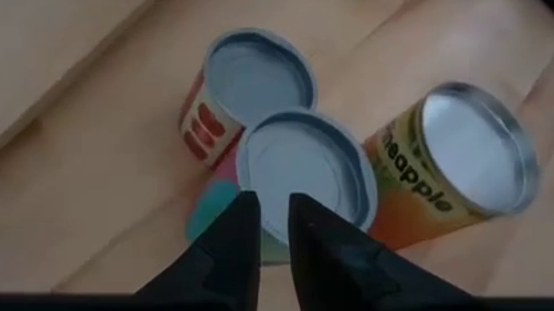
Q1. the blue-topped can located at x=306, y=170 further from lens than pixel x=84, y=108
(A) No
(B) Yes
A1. (A)

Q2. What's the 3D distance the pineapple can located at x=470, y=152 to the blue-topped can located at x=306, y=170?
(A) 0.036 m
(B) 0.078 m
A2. (B)

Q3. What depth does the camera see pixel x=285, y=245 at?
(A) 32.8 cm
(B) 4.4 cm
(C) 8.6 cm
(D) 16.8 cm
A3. (D)

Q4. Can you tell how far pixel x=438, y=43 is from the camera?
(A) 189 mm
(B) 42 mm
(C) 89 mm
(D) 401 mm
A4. (D)

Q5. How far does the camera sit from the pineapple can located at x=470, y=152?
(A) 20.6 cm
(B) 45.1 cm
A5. (A)

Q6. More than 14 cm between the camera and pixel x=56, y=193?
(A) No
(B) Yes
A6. (B)

